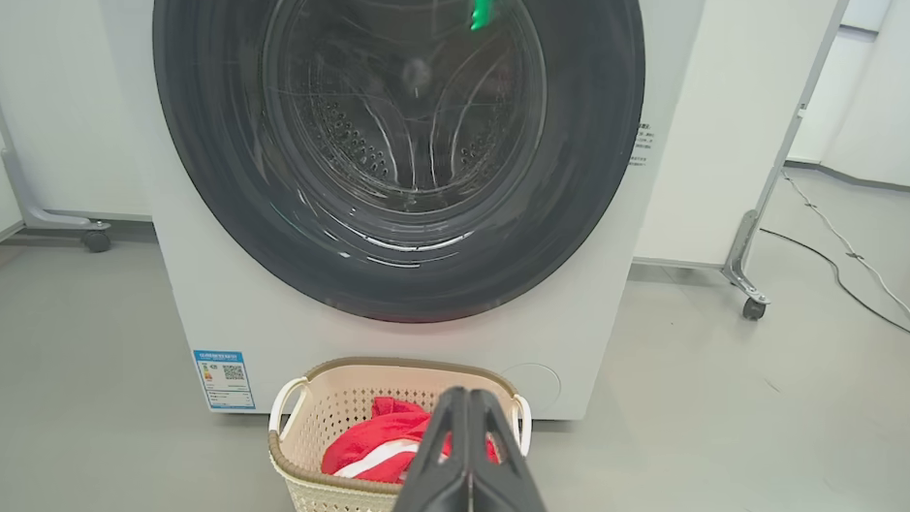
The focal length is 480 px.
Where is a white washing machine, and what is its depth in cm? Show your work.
Position in the image: (403, 131)
Endpoints: (149, 199), (648, 199)
Apparent span = 648 − 149 = 499 px
Physical span ≈ 54.7 cm
Depth = focal length × physical span ÷ apparent span = 480 × 54.7 ÷ 499 = 52.6 cm
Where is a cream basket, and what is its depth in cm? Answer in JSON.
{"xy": [342, 506], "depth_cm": 46.4}
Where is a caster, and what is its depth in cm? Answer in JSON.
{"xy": [756, 307], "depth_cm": 110.3}
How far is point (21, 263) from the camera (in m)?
1.04
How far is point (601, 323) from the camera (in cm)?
61.8
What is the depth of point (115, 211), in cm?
111.2
